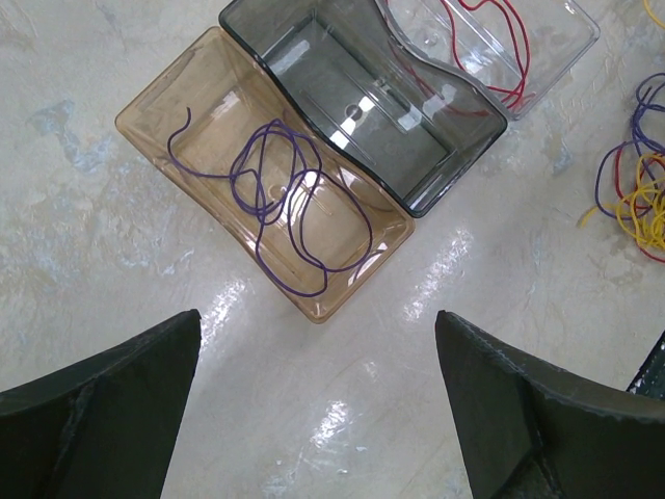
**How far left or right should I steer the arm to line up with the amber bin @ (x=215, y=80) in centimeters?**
left 7.2 centimeters

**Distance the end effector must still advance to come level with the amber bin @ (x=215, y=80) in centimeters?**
18.1 centimeters

